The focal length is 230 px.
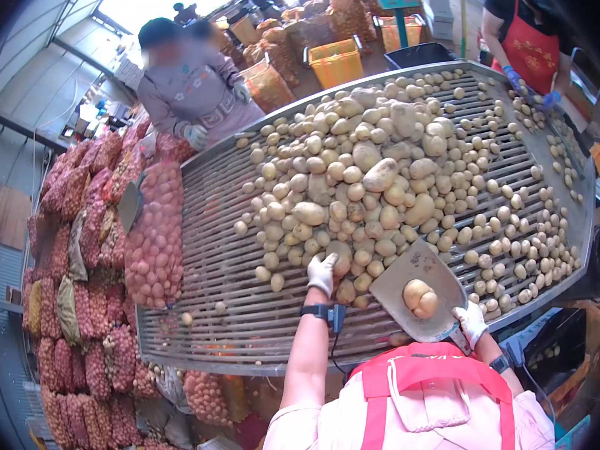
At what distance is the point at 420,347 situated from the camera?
0.384m

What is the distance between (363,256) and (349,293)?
0.105 m

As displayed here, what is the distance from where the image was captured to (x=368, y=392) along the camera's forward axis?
22.4 centimetres

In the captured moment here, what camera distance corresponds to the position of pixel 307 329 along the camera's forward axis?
40.4cm

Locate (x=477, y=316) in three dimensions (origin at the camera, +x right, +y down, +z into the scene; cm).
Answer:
(38.1, 18.7, 35.1)

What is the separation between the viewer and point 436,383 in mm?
200

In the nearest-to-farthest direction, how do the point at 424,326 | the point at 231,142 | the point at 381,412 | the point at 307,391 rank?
the point at 381,412
the point at 307,391
the point at 424,326
the point at 231,142

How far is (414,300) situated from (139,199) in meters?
0.884

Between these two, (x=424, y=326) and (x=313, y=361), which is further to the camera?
(x=424, y=326)

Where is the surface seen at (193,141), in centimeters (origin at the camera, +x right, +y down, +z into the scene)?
(-41.7, -33.3, 79.4)

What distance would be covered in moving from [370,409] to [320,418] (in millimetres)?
77

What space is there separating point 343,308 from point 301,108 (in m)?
0.675

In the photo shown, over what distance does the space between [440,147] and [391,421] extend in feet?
1.911

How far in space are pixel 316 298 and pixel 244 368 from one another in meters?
0.357

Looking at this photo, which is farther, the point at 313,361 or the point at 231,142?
the point at 231,142

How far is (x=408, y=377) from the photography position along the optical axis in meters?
0.225

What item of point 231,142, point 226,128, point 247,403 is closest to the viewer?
point 231,142

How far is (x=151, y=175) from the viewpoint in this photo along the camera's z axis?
2.493 ft

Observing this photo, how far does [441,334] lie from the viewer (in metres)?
0.401

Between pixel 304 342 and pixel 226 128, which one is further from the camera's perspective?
pixel 226 128

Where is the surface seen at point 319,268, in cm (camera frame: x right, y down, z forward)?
(4.3, 9.8, 50.7)

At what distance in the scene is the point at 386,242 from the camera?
0.534 meters

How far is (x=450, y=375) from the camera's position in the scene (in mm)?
200
